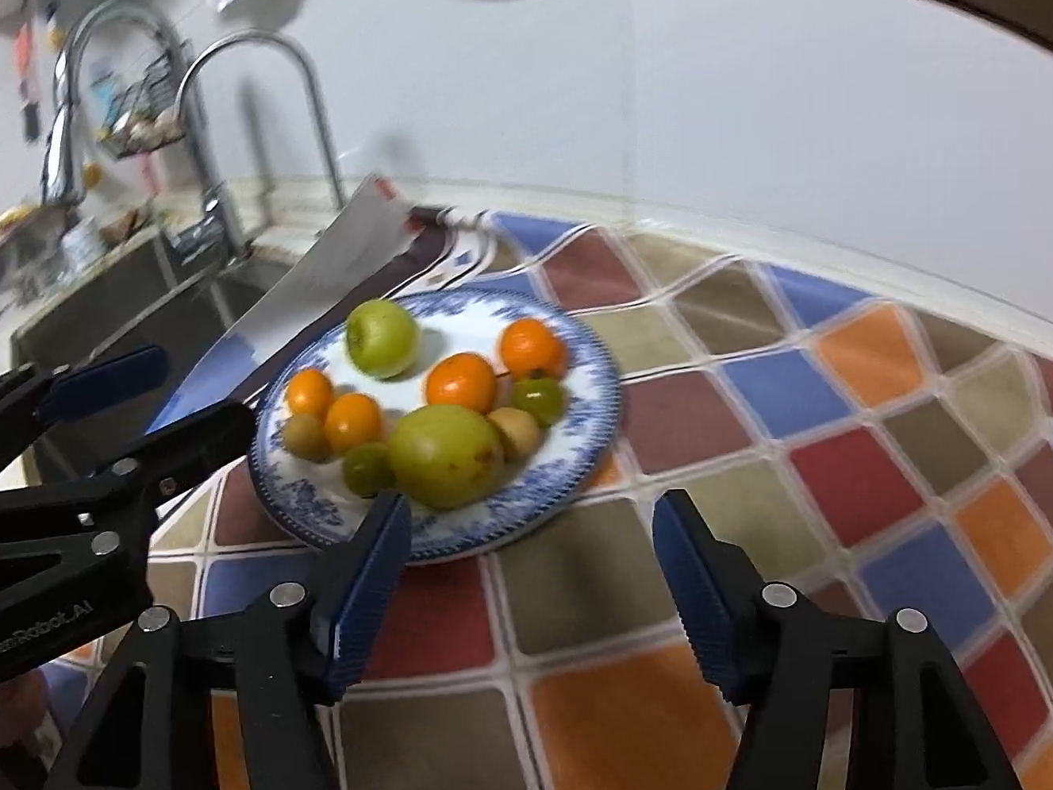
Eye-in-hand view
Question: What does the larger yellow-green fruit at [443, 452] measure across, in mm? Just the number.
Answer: 50

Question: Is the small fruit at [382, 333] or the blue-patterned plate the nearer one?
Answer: blue-patterned plate

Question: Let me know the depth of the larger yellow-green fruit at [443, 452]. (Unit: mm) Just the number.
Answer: 203

